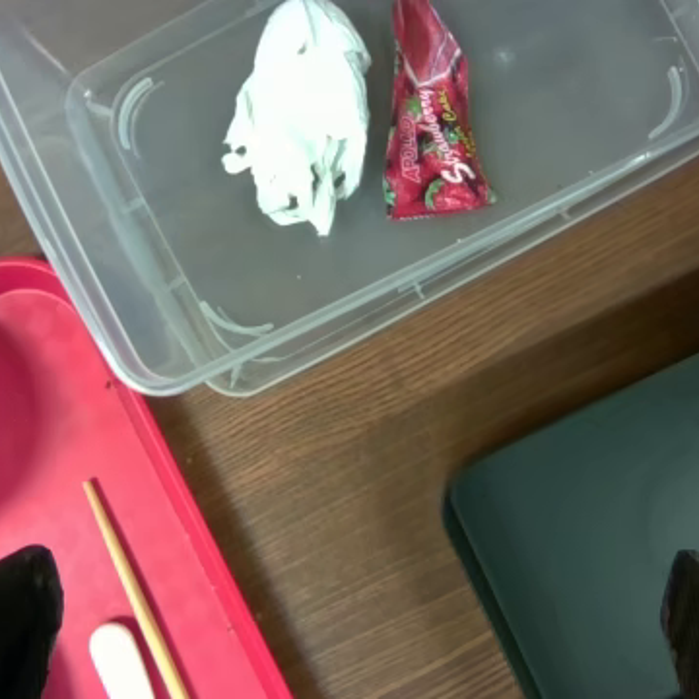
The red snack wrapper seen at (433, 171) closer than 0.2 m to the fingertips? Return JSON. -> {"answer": false}
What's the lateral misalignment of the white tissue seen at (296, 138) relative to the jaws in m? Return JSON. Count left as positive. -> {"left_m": 0.033}
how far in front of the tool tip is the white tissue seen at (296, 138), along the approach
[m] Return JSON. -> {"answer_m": 0.241}
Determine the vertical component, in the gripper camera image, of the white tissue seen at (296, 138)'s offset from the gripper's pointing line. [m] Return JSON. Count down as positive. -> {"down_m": -0.037}
